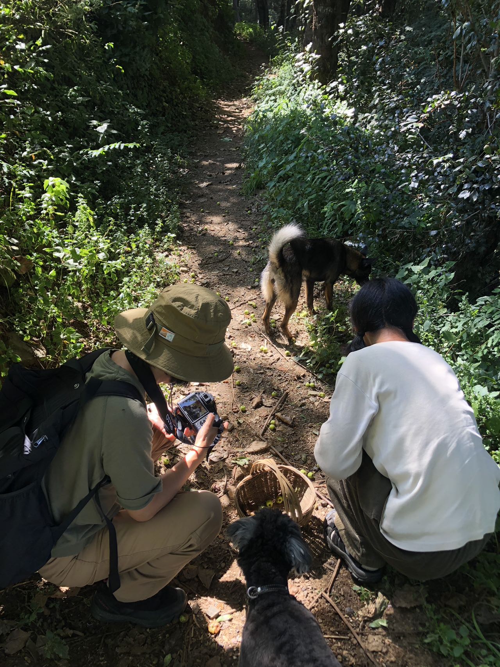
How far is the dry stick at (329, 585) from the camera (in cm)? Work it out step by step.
Endpoints: (341, 560), (311, 610)
Physical size ≈ 37.7 cm
Apparent size = sqrt((341 - 311)^2 + (610 - 560)^2) = 58 px
Focal length ≈ 380 px
Depth = focal length * physical size / apparent size = 380 * 37.7 / 58 = 247.0 cm
